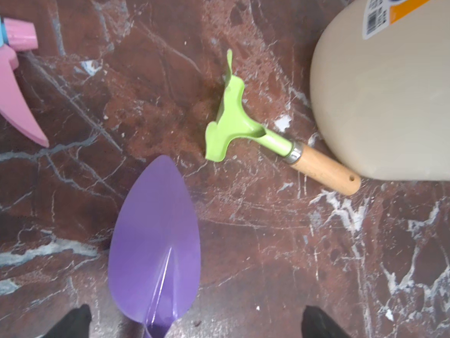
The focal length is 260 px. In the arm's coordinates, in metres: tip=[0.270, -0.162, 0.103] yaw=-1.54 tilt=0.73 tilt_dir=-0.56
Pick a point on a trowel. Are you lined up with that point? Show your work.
Trowel: at (153, 241)
Spot straight below the gripper: (145, 277)
Gap right in the picture ≈ 0.006 m
Gap up in the picture ≈ 0.019 m
Picture right, in the arm's axes = (cos(yaw), sin(yaw)) = (cos(-1.54), sin(-1.54)) = (0.031, -1.000)
Picture up, in the arm's axes = (-sin(yaw), cos(yaw)) = (1.000, 0.031)
Move = gap right × picture right + gap up × picture up = 0.006 × (0.031, -1.000) + 0.019 × (1.000, 0.031) = (0.019, -0.005) m
New position = tip + move = (0.270, -0.162) + (0.019, -0.005) = (0.289, -0.167) m
Length of the move = √(0.019² + (-0.005)²) = 0.01965 m
Lined up (within 0.02 m)? 0.01965 < 0.02, so yes
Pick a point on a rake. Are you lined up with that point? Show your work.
Rake: at (230, 127)
Spot straight below the gripper: (145, 277)
Gap right in the picture ≈ 0.073 m
Gap up in the picture ≈ 0.098 m
Picture right, in the arm's axes = (cos(yaw), sin(yaw)) = (cos(-1.54), sin(-1.54)) = (0.031, -1.000)
Picture up, in the arm's axes = (-sin(yaw), cos(yaw)) = (1.000, 0.031)
Move = gap right × picture right + gap up × picture up = 0.073 × (0.031, -1.000) + 0.098 × (1.000, 0.031) = (0.100, -0.070) m
New position = tip + move = (0.270, -0.162) + (0.100, -0.070) = (0.370, -0.232) m
Length of the move = √(0.100² + (-0.070)²) = 0.122 m
Lined up (within 0.02 m)? 0.122 ≥ 0.02, so no
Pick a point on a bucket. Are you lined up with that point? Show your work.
Bucket: at (425, 104)
Spot straight below the gripper: (145, 277)
Gap right in the picture ≈ 0.167 m
Gap up in the picture ≈ 0.102 m
Picture right, in the arm's axes = (cos(yaw), sin(yaw)) = (cos(-1.54), sin(-1.54)) = (0.031, -1.000)
Picture up, in the arm's axes = (-sin(yaw), cos(yaw)) = (1.000, 0.031)
Move = gap right × picture right + gap up × picture up = 0.167 × (0.031, -1.000) + 0.102 × (1.000, 0.031) = (0.107, -0.164) m
New position = tip + move = (0.270, -0.162) + (0.107, -0.164) = (0.377, -0.326) m
Length of the move = √(0.107² + (-0.164)²) = 0.196 m
Lined up (within 0.02 m)? 0.196 ≥ 0.02, so no
